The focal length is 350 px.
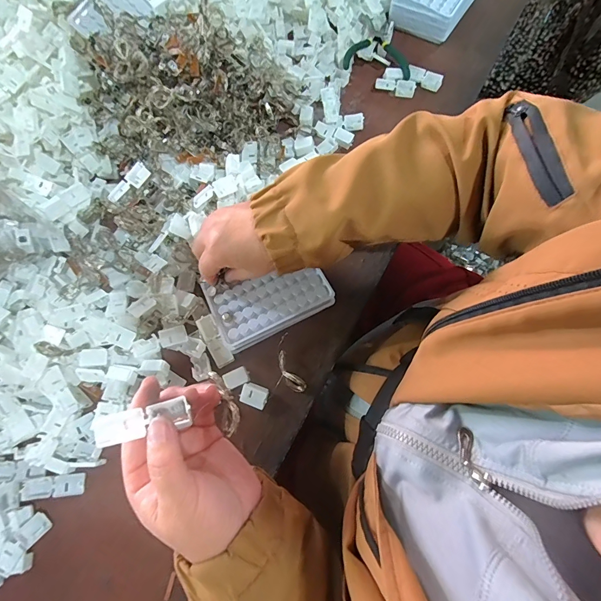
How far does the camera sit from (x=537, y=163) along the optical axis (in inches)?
9.54

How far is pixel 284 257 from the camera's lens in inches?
12.38

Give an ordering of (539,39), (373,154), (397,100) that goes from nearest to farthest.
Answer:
(373,154)
(397,100)
(539,39)

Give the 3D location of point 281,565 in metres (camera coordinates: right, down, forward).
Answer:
(-0.013, 0.182, 0.243)

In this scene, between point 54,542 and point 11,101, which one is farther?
point 11,101

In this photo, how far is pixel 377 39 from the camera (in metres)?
0.510

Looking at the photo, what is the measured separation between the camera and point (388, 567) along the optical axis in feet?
0.612

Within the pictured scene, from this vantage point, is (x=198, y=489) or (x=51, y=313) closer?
(x=198, y=489)

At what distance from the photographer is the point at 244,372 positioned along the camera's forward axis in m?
0.376

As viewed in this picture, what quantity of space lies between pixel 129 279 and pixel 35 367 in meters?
0.129

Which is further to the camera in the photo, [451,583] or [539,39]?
[539,39]

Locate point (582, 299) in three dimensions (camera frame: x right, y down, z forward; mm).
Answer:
(145, 0, 178)

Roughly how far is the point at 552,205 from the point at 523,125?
70mm

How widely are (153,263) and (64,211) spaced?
0.118 meters

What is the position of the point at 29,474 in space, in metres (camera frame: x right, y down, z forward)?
(-0.280, 0.179, 0.364)

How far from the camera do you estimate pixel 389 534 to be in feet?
0.665

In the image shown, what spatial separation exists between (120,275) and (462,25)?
64.6cm

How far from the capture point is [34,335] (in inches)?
14.69

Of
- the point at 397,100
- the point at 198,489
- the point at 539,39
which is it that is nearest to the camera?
the point at 198,489

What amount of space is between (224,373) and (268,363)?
4.9cm

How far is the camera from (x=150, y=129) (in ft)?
1.427

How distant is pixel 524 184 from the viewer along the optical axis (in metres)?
0.250

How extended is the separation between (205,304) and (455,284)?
383mm
